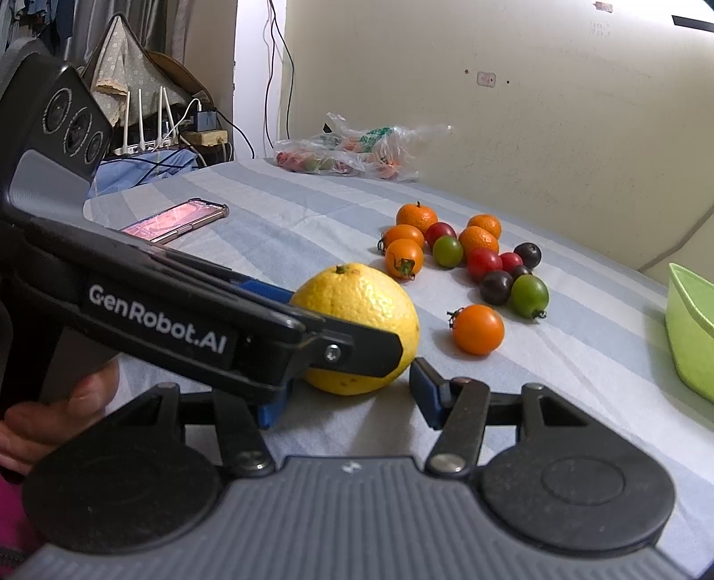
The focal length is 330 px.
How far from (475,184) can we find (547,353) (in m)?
0.41

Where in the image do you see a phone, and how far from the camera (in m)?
(176, 219), 0.324 m

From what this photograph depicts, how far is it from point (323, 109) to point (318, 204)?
425 millimetres

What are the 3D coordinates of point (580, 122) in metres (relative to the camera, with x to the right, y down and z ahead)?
(0.334, -0.239, 0.354)

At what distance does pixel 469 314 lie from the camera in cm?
17.6

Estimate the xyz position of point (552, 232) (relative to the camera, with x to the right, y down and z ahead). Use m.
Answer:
(0.302, -0.083, 0.426)

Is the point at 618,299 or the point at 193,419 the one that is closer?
the point at 193,419

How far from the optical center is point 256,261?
0.27m

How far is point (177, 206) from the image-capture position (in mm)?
359

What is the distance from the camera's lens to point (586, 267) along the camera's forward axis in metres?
0.32

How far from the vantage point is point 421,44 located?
0.48 m

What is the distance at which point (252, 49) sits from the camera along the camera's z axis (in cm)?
65.6

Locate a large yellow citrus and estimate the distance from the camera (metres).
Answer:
(357, 295), 0.108 metres

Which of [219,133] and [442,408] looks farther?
[219,133]

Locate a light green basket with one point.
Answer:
(690, 330)

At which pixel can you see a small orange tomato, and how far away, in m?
(478, 329), 0.171 m

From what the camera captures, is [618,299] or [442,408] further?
[618,299]

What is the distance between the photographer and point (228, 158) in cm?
75.6

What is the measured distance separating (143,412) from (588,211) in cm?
53.9

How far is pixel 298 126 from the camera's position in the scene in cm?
76.7

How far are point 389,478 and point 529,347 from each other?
0.17 m
